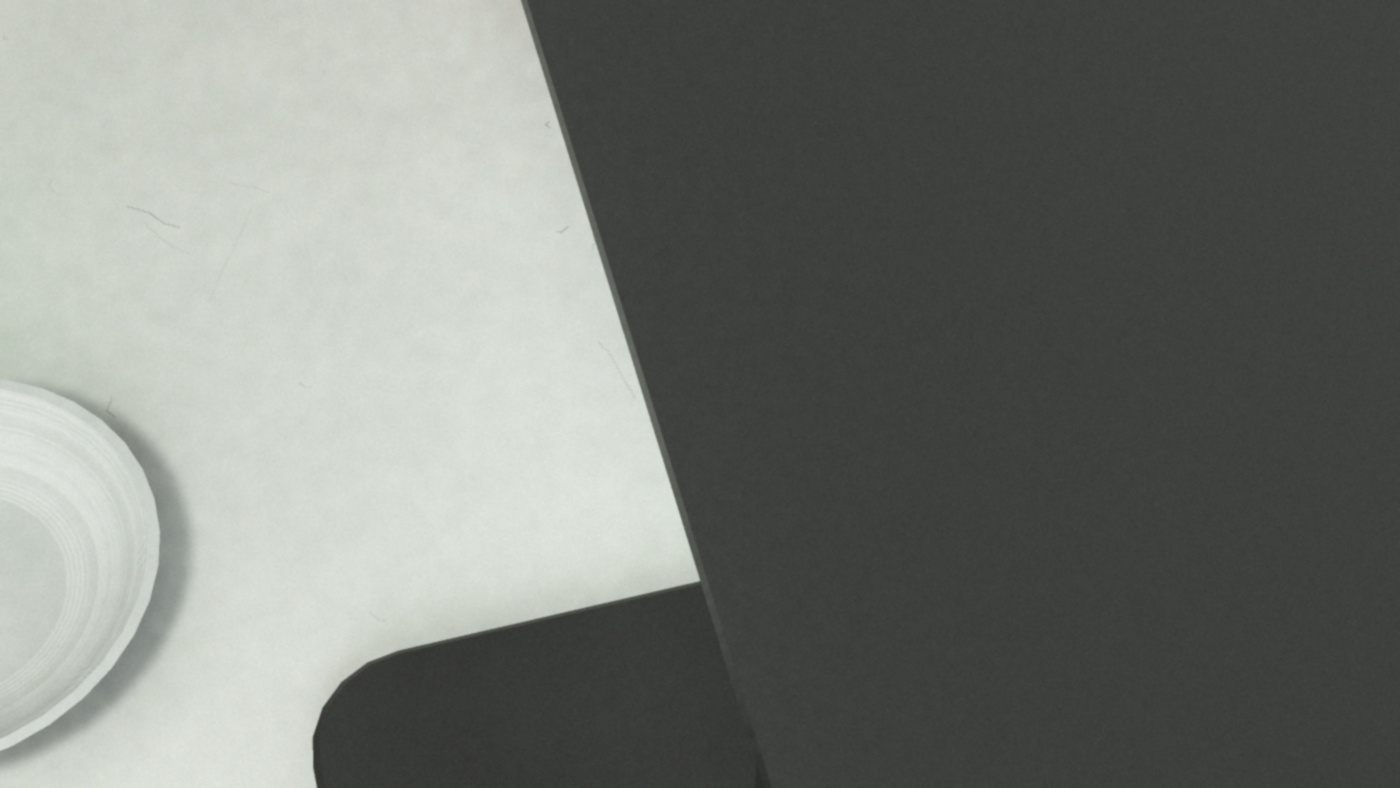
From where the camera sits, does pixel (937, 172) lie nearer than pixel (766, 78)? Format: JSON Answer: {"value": true}
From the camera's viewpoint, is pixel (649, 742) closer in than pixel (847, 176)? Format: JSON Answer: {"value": false}
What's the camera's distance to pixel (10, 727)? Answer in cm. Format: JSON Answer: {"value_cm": 53.5}
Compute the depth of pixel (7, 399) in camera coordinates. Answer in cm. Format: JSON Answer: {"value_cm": 58.1}
